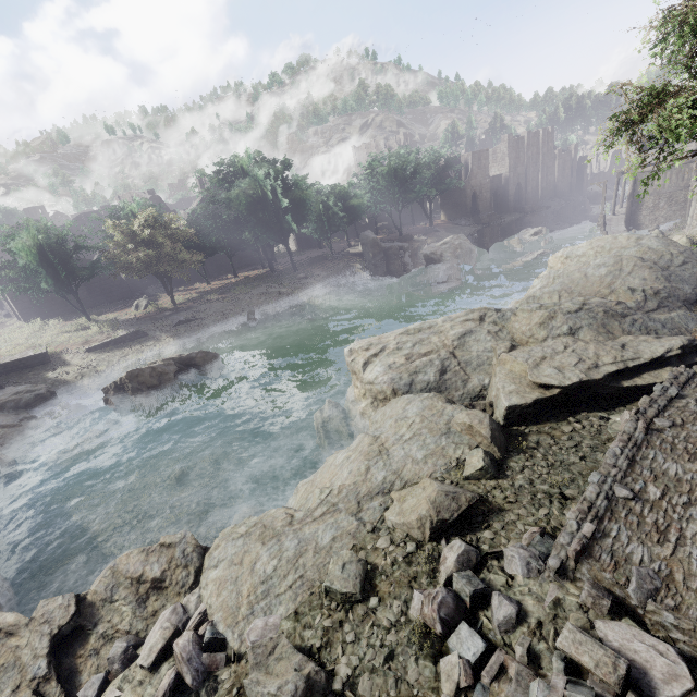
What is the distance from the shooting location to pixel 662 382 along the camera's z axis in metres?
8.83

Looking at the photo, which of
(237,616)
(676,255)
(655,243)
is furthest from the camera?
(655,243)

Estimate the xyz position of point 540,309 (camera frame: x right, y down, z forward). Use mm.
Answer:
(7110, -1430, 12891)

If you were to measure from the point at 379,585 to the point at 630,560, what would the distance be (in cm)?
370

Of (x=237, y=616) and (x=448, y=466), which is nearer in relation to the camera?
(x=237, y=616)

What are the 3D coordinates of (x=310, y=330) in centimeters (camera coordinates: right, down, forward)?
(-285, -136, 2641)

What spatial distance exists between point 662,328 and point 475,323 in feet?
19.7

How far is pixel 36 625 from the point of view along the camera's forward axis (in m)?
6.80

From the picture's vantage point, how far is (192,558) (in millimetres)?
7590

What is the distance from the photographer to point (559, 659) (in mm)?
4098

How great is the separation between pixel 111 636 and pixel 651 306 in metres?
18.6

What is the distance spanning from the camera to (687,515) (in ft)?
17.4

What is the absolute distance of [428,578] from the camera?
5711 millimetres

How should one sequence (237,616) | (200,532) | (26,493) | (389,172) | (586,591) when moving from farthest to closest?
1. (389,172)
2. (26,493)
3. (200,532)
4. (237,616)
5. (586,591)

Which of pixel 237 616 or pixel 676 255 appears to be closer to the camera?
pixel 237 616

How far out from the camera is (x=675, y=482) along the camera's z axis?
5785 millimetres

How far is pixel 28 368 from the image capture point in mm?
22484

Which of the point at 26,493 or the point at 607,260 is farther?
the point at 607,260

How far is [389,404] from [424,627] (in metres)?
6.70

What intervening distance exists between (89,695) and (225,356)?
1929 centimetres

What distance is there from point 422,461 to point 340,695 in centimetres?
465

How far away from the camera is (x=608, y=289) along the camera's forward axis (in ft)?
50.3

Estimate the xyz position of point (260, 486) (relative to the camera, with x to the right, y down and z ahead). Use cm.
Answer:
(-323, 508, 1284)
